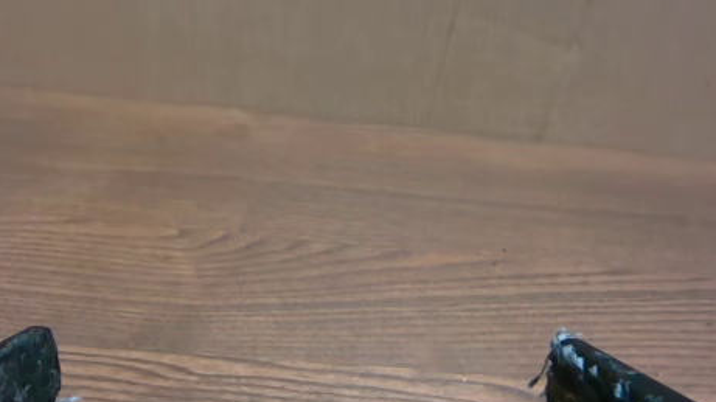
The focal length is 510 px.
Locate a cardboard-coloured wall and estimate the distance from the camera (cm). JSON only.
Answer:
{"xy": [309, 8], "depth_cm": 55.6}

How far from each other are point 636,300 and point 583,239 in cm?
7.7

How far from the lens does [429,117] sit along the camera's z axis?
63.2 cm

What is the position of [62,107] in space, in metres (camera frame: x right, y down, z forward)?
(-0.334, -0.105, 0.536)

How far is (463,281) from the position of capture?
0.39 m

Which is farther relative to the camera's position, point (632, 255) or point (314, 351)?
point (632, 255)

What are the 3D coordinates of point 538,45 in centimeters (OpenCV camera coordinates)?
(20.8, -18.1, 60.0)

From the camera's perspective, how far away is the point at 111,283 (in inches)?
12.92

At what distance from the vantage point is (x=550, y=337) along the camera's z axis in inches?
14.11

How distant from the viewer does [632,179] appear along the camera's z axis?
0.60m

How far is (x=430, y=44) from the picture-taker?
587 millimetres

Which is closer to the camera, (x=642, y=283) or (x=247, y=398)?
(x=247, y=398)

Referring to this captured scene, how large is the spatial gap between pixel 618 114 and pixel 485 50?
0.20 metres

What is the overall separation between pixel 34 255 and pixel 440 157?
408mm

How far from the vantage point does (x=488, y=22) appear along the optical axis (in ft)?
1.91

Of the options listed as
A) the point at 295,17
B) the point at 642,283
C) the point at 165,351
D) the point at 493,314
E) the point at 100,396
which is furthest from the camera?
the point at 295,17

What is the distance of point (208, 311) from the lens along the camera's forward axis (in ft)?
1.06

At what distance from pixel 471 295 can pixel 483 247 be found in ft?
0.22
